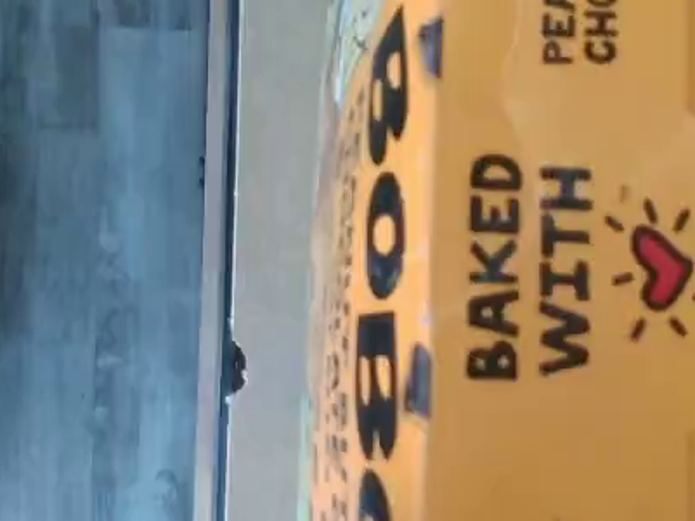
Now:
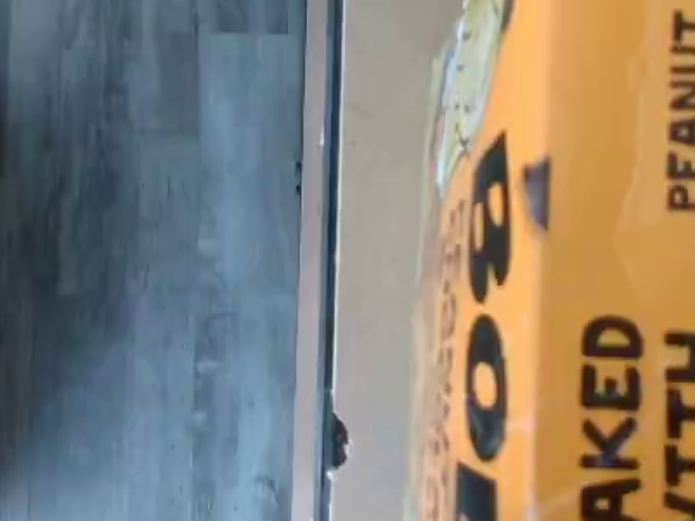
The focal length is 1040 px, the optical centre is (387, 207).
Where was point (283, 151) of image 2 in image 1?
[185, 146]
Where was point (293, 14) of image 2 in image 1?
[196, 10]
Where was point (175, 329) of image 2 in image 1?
[75, 325]
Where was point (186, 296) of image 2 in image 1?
[86, 291]
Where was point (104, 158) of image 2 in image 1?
[1, 152]
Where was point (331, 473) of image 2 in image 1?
[230, 397]
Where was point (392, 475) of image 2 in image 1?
[287, 393]
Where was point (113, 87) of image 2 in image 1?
[11, 80]
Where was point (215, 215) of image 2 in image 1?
[116, 210]
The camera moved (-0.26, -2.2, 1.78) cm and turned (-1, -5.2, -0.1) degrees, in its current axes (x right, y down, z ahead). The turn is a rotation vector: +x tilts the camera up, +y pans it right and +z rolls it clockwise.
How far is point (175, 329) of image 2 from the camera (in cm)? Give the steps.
In image 1: (75, 325)
Lens distortion: small
Corrected for the turn = (75, 325) rotated by (1, 5.2, 0.1) degrees = (176, 304)
Parallax in y = 304 − 329 = -25 px
Pixels from centre = 304 − 207 = 97 px
Depth = (focal length × move down − pixels from centre × move ahead) ÷ parallax = (1040 × (-2.2) − 97 × 1.78) ÷ (-25) = (-2288 − 172.66) ÷ (-25) = -2460.66 ÷ (-25) = 98.4 cm
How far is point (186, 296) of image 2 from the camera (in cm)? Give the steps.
In image 1: (86, 291)
Lens distortion: small
Corrected for the turn = (86, 291) rotated by (1, 5.2, 0.1) degrees = (186, 271)
Parallax in y = 271 − 296 = -25 px
Pixels from centre = 271 − 207 = 64 px
Depth = (focal length × move down − pixels from centre × move ahead) ÷ parallax = (1040 × (-2.2) − 64 × 1.78) ÷ (-25) = (-2288 − 113.92) ÷ (-25) = -2401.92 ÷ (-25) = 96.1 cm
